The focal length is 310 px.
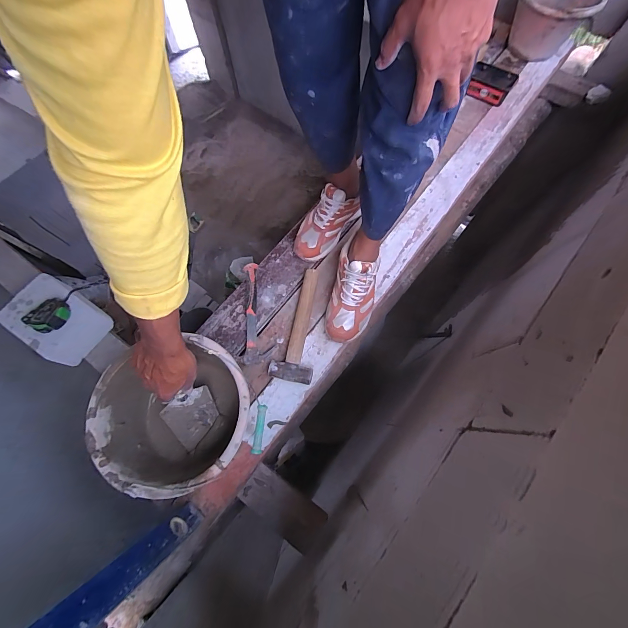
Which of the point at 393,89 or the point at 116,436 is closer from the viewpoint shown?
the point at 393,89

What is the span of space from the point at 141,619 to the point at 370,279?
91.1 centimetres

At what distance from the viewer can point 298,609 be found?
587mm

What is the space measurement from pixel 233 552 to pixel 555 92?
2002 millimetres

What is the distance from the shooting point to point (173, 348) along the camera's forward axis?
0.438 metres

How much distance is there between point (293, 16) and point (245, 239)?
73.62 inches

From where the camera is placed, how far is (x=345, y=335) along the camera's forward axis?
733 mm

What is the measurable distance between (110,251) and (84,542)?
102.3 cm

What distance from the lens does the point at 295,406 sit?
73.1 cm

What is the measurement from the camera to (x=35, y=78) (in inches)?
7.77

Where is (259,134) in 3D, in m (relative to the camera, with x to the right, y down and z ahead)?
(-0.437, -1.426, 2.467)

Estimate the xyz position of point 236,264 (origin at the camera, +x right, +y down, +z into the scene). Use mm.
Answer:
(-394, -251, 1567)

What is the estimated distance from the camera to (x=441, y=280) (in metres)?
1.927

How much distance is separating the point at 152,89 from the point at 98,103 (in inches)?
1.45

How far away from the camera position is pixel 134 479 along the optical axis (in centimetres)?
53.1

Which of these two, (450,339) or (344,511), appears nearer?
(344,511)

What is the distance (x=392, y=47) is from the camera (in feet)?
1.263

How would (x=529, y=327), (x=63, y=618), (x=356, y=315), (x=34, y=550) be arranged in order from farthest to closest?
(x=34, y=550), (x=356, y=315), (x=529, y=327), (x=63, y=618)

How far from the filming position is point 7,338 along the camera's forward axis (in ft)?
4.086

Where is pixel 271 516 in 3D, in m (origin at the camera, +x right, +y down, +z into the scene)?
(-0.098, 0.462, 0.707)

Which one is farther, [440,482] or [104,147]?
[440,482]

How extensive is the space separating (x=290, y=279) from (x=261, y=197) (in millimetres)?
1688

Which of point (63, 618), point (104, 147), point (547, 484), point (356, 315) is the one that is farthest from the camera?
point (356, 315)
